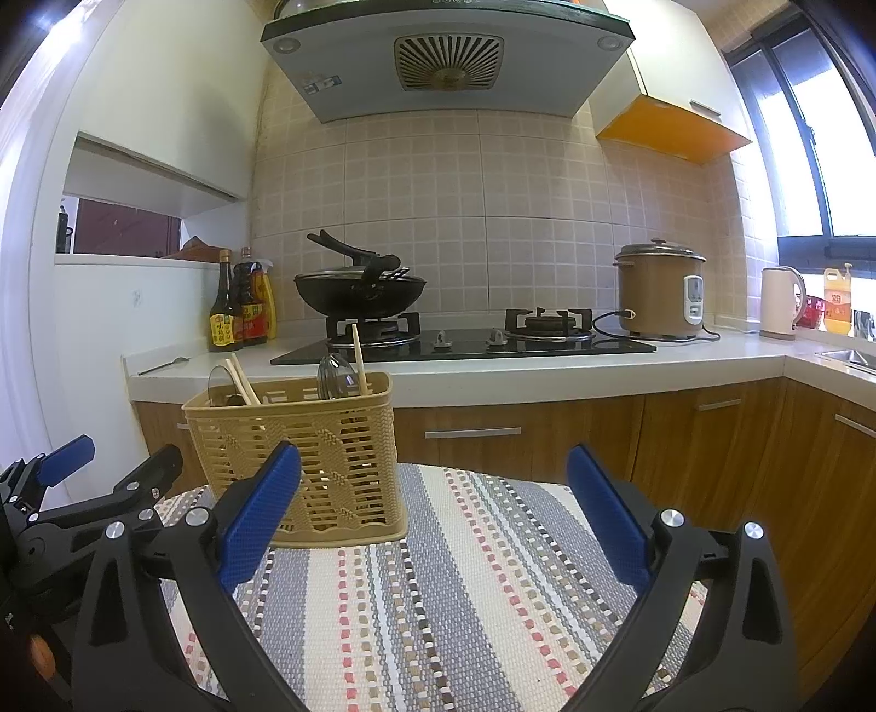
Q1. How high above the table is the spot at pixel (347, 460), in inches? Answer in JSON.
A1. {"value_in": 3.6}

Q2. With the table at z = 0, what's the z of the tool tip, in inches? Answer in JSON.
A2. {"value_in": 6.2}

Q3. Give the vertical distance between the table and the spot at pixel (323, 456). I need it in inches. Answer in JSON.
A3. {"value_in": 3.8}

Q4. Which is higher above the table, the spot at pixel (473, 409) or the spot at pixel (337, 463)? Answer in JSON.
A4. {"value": "spot at pixel (337, 463)"}

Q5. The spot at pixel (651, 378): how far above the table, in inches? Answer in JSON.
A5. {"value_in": 2.6}

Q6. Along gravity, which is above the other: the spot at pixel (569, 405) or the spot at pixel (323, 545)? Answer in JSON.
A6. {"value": "spot at pixel (569, 405)"}

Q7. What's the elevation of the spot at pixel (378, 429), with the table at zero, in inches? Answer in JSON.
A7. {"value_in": 4.5}

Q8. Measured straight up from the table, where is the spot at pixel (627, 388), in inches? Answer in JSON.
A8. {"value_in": 2.1}

